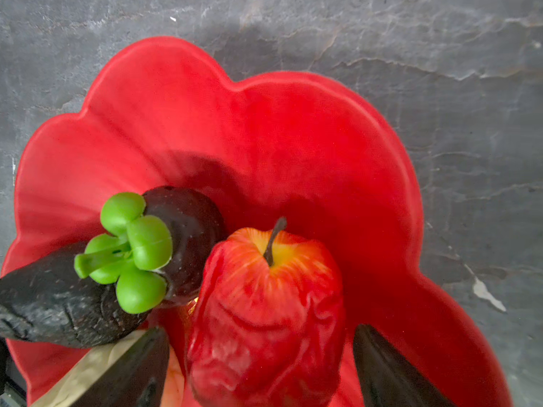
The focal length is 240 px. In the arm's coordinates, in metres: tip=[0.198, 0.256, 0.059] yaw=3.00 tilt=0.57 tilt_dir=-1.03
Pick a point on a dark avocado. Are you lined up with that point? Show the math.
Dark avocado: pixel (46, 307)
Going straight down, the gripper lands at: (257, 337)
Gap right in the image ≈ -0.110 m
Gap up in the image ≈ -0.002 m
Image right, in the arm's axes = (cos(yaw), sin(yaw)) = (cos(3.00), sin(3.00)) = (-0.990, 0.141)
Image up, in the arm's axes = (-sin(yaw), cos(yaw)) = (-0.141, -0.990)
Move = gap right × image right + gap up × image up = -0.110 × (-0.990, 0.141) + (-0.002) × (-0.141, -0.990) = (0.109, -0.014) m
New position = tip + move = (0.198, 0.256) + (0.109, -0.014) = (0.307, 0.242) m
Distance to move = √(0.109² + (-0.014)²) = 0.110 m
Lined up (within 0.02 m)? 0.110 ≥ 0.02, so no
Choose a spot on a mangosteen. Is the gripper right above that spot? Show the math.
Mangosteen: pixel (191, 229)
Going straight down, the gripper lands at: (257, 337)
Gap right in the image ≈ -0.035 m
Gap up in the image ≈ 0.037 m
Image right, in the arm's axes = (cos(yaw), sin(yaw)) = (cos(3.00), sin(3.00)) = (-0.990, 0.141)
Image up, in the arm's axes = (-sin(yaw), cos(yaw)) = (-0.141, -0.990)
Move = gap right × image right + gap up × image up = -0.035 × (-0.990, 0.141) + 0.037 × (-0.141, -0.990) = (0.029, -0.042) m
New position = tip + move = (0.198, 0.256) + (0.029, -0.042) = (0.227, 0.214) m
Distance to move = √(0.029² + (-0.042)²) = 0.051 m
Lined up (within 0.02 m)? 0.051 ≥ 0.02, so no
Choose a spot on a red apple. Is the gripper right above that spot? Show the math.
Red apple: pixel (270, 284)
Going straight down, the gripper lands at: (257, 337)
Gap right in the image ≈ 0.008 m
Gap up in the image ≈ 0.023 m
Image right, in the arm's axes = (cos(yaw), sin(yaw)) = (cos(3.00), sin(3.00)) = (-0.990, 0.141)
Image up, in the arm's axes = (-sin(yaw), cos(yaw)) = (-0.141, -0.990)
Move = gap right × image right + gap up × image up = 0.008 × (-0.990, 0.141) + 0.023 × (-0.141, -0.990) = (-0.011, -0.022) m
New position = tip + move = (0.198, 0.256) + (-0.011, -0.022) = (0.187, 0.234) m
Distance to move = √((-0.011)² + (-0.022)²) = 0.025 m
Lined up (within 0.02 m)? 0.025 ≥ 0.02, so no
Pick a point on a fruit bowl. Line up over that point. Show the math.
Fruit bowl: pixel (259, 117)
Going straight down, the gripper lands at: (257, 337)
Gap right in the image ≈ -0.003 m
Gap up in the image ≈ 0.083 m
Image right, in the arm's axes = (cos(yaw), sin(yaw)) = (cos(3.00), sin(3.00)) = (-0.990, 0.141)
Image up, in the arm's axes = (-sin(yaw), cos(yaw)) = (-0.141, -0.990)
Move = gap right × image right + gap up × image up = -0.003 × (-0.990, 0.141) + 0.083 × (-0.141, -0.990) = (-0.009, -0.083) m
New position = tip + move = (0.198, 0.256) + (-0.009, -0.083) = (0.189, 0.173) m
Distance to move = √((-0.009)² + (-0.083)²) = 0.083 m
Lined up before moving (within 0.02 m)? 0.083 ≥ 0.02, so no
